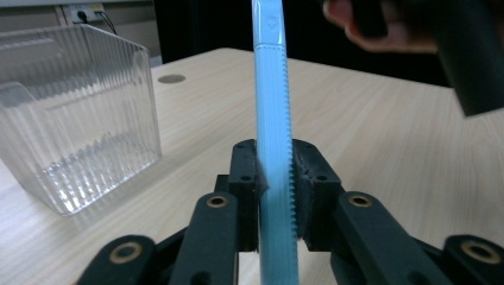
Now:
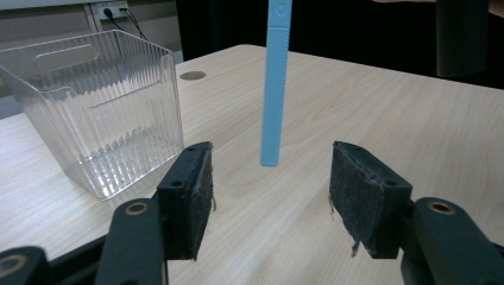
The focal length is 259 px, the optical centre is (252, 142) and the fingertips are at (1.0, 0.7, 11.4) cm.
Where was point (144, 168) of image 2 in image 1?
[115, 177]
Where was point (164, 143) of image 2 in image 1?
[139, 149]
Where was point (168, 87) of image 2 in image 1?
[143, 87]
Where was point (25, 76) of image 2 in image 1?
out of view
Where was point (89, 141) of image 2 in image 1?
[49, 150]
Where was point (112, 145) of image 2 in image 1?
[77, 153]
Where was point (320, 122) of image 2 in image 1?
[306, 126]
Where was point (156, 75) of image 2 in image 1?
[129, 73]
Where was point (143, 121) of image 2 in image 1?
[114, 126]
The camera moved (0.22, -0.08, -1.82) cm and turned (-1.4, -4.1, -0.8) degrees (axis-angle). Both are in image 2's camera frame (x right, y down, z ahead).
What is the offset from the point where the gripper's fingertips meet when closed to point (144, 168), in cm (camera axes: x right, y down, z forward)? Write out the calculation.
Same point in image 1: (115, 177)
Lens distortion: small
With the camera's turn undone = (115, 177) rotated by (1.4, 4.1, 0.8) degrees = (138, 168)
Parallax in x = 138 - 144 = -6 px, too small to triangulate
Depth by eye ≈ 24.7 cm
Right of the camera = (x - centre x) · depth / focal length = (144 - 252) · 24.7 / 259 = -10.3 cm
Down from the camera = (y - centre y) · depth / focal length = (168 - 142) · 24.7 / 259 = 2.5 cm
From the fingertips = (right, down, depth) - fingertips = (-10.3, 2.5, 24.7) - (1.0, 0.7, 11.4) = (-11.3, 1.8, 13.3) cm
Would the fingertips close on that exact spot? no
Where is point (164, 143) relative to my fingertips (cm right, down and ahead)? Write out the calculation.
Same point in image 1: (139, 149)
Lens distortion: small
With the camera's turn undone = (139, 149) rotated by (1.4, 4.1, 0.8) degrees = (160, 141)
Parallax in x = 160 - 164 = -4 px, too small to triangulate
Depth by eye ≈ 25.8 cm
Right of the camera = (x - centre x) · depth / focal length = (164 - 252) · 25.8 / 259 = -8.8 cm
Down from the camera = (y - centre y) · depth / focal length = (143 - 142) · 25.8 / 259 = 0.1 cm
From the fingertips = (right, down, depth) - fingertips = (-8.8, 0.1, 25.8) - (1.0, 0.7, 11.4) = (-9.8, -0.6, 14.4) cm
Would the fingertips close on that exact spot? no
